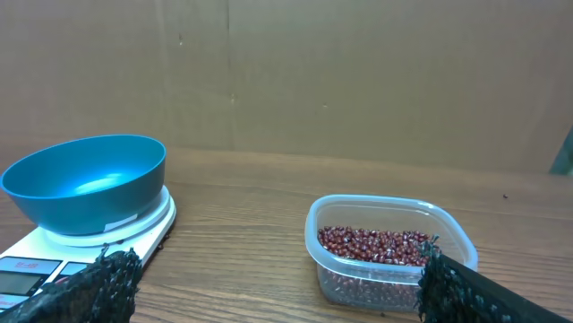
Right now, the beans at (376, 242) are 25.1 cm from the gripper tips.
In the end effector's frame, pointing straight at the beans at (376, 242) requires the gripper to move down.
